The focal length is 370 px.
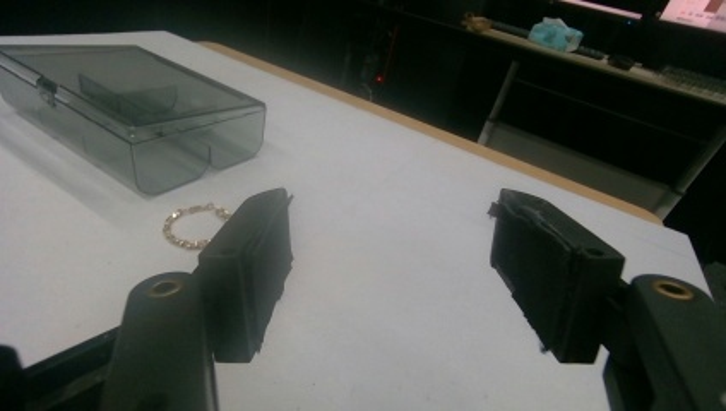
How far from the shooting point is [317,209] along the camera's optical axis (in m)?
0.293

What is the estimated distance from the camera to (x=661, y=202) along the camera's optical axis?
4.653 ft

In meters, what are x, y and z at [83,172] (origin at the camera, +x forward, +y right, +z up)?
(0.273, -0.206, 0.025)

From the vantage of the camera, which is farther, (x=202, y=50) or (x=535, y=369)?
(x=202, y=50)

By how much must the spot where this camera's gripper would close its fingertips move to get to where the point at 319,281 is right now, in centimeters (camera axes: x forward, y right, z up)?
(11.8, -3.5, -4.1)

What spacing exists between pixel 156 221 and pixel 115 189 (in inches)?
1.98

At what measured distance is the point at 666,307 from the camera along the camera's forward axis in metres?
0.059

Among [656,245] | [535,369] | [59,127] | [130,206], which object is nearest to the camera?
[535,369]

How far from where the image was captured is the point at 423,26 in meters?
1.134

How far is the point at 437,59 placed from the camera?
172.7cm

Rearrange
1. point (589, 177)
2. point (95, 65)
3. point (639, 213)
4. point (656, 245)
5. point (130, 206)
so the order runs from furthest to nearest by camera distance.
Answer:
point (589, 177), point (639, 213), point (656, 245), point (95, 65), point (130, 206)

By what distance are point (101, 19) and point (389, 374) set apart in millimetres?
826

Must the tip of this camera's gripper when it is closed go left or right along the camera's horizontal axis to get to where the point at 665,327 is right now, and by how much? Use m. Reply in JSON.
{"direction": "right", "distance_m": 0.037}

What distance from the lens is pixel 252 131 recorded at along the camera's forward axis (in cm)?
31.9

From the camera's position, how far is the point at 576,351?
73 millimetres

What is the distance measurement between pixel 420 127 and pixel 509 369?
16.08 inches

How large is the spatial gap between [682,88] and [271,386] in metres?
1.300

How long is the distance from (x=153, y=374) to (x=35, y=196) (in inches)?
10.68

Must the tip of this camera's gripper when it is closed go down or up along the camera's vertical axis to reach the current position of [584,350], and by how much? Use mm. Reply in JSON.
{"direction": "down", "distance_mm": 22}

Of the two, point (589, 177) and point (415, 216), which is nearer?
point (415, 216)

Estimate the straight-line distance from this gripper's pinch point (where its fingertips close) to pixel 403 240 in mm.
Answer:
172

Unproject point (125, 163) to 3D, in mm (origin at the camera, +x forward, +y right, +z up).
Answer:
(249, -159, 28)

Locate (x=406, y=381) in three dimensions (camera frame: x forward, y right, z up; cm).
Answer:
(18.6, 2.2, -8.8)

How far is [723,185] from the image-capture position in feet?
4.309

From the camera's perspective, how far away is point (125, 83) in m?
0.323

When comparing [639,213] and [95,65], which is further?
[639,213]

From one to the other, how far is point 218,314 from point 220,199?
0.739 feet
